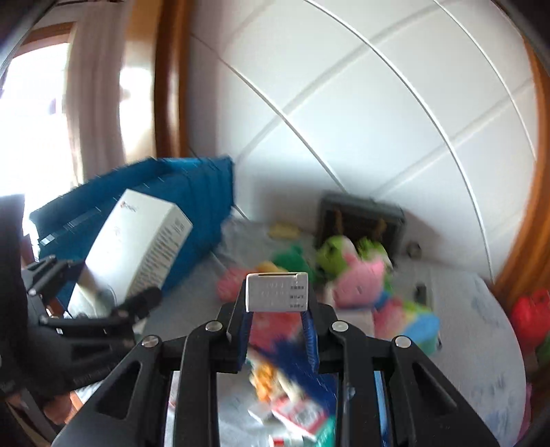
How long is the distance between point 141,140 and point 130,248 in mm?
953

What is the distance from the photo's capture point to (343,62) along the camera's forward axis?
1.664 ft

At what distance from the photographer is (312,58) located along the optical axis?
1.766 ft

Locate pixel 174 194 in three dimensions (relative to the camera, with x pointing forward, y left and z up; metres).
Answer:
(0.415, 0.216, 0.083)

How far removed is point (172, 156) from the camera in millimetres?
823

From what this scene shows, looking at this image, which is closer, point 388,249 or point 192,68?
point 388,249

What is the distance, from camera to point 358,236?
0.635 m

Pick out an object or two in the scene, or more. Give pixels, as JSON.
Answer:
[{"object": "table", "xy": [464, 327]}, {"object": "small white box", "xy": [276, 292]}]

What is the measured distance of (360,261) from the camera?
1.391 feet

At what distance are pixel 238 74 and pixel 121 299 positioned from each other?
2.838 feet

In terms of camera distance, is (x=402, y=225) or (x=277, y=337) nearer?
(x=277, y=337)

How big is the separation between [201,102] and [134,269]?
90.4cm

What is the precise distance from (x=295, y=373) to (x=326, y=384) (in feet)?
0.165

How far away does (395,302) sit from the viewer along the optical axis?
38.6cm

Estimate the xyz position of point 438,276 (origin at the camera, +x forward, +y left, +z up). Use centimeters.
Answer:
(57.9, -59.2, -15.9)

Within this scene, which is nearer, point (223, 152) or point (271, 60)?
point (271, 60)

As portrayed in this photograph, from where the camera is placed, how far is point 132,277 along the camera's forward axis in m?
0.129

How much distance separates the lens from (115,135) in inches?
44.27
